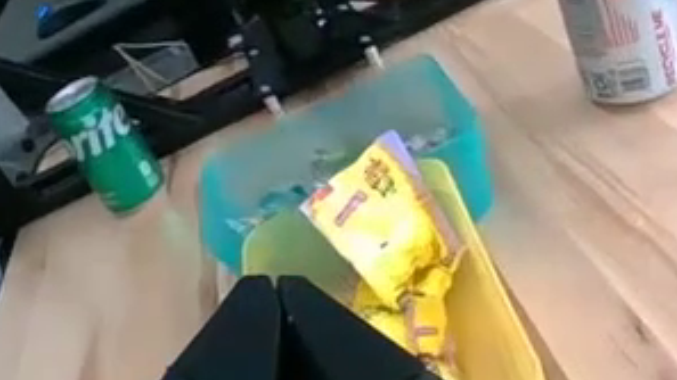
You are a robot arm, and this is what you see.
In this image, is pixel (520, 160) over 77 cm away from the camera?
No.
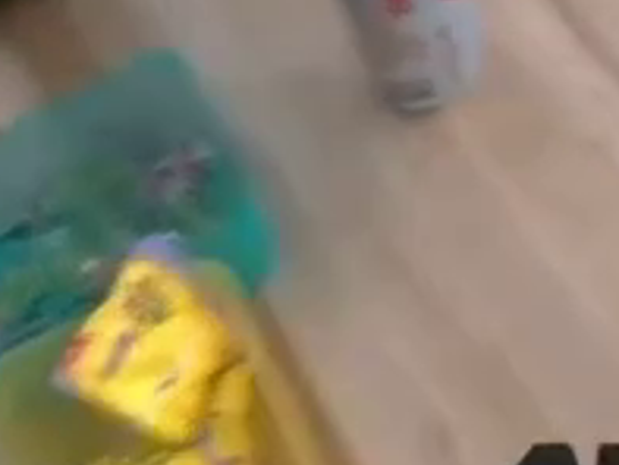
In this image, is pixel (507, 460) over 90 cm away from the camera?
No.
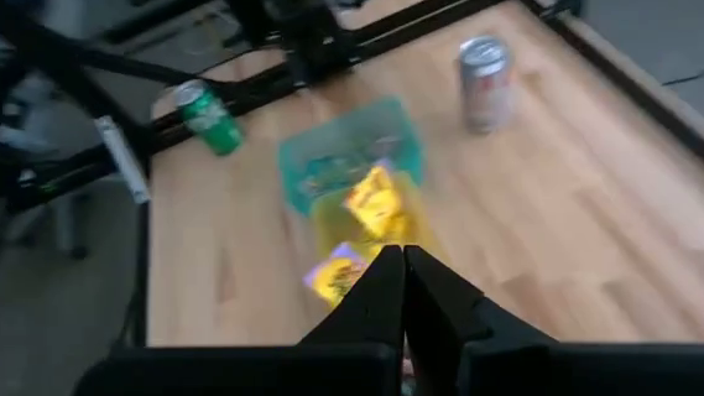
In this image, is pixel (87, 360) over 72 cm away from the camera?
Yes.
